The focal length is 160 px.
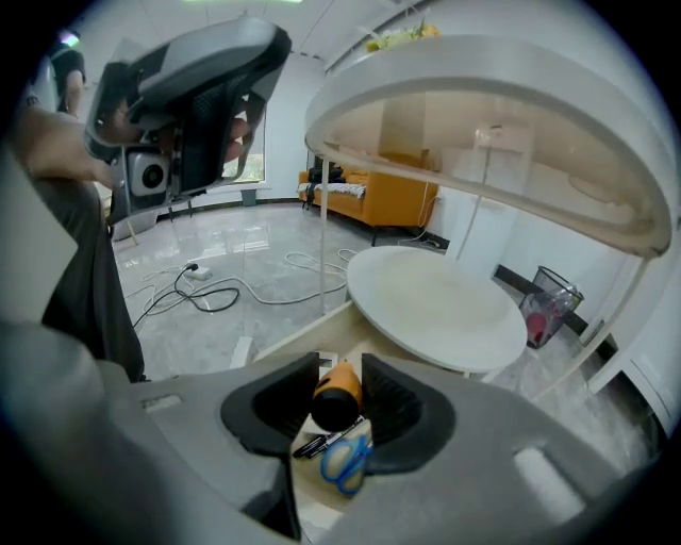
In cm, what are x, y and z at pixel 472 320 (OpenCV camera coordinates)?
(24.5, 8.9, 24.6)

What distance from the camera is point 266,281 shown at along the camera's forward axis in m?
0.633

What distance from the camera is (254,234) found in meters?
1.147

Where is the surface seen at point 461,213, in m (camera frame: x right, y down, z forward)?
(0.689, -0.348, 0.775)

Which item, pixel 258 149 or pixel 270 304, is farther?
pixel 258 149

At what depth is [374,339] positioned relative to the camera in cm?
31.9

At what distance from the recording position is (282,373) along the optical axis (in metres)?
0.071

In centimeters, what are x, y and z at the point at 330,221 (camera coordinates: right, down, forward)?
(-12.6, -54.4, 164.9)

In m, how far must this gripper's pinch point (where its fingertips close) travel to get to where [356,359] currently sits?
0.203

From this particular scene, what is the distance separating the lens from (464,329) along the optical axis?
0.745ft

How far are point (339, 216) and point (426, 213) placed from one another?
104.4 centimetres

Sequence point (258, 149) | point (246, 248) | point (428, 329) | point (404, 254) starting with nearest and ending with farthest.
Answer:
point (428, 329) → point (404, 254) → point (246, 248) → point (258, 149)

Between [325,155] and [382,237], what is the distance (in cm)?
111.9

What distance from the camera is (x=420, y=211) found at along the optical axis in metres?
1.147

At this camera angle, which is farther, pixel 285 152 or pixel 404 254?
pixel 285 152

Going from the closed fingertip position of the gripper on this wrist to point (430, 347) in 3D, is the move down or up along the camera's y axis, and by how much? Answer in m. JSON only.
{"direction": "down", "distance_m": 0.049}

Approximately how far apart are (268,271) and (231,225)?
1.135 meters

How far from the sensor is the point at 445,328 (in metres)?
0.227

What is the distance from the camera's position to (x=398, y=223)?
111.2cm

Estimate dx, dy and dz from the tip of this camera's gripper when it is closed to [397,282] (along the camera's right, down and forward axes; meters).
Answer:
(0.127, -0.033, 0.232)

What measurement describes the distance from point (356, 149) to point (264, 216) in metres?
1.837

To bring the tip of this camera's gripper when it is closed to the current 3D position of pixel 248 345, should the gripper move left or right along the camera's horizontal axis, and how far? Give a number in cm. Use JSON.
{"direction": "left", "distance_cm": 12.1}

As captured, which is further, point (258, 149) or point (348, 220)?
point (258, 149)

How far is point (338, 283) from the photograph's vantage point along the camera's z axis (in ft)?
2.174

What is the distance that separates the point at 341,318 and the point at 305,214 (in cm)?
188.9

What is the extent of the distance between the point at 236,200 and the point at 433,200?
306.6 cm

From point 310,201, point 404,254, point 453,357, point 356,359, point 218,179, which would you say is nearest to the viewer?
point 218,179
